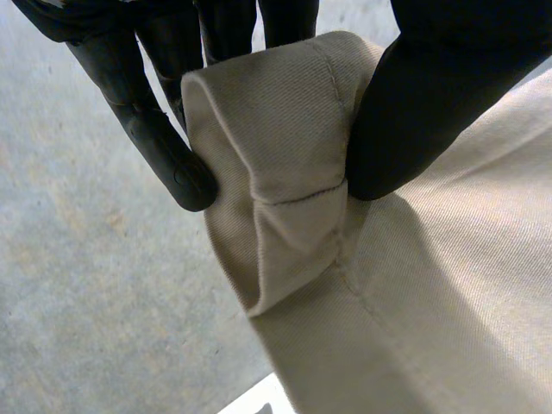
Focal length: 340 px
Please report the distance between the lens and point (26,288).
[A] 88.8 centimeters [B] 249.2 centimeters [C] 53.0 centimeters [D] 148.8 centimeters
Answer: C
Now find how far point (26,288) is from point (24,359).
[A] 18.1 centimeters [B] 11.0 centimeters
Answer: B
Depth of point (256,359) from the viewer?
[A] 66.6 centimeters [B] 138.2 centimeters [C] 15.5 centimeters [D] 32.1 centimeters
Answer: A
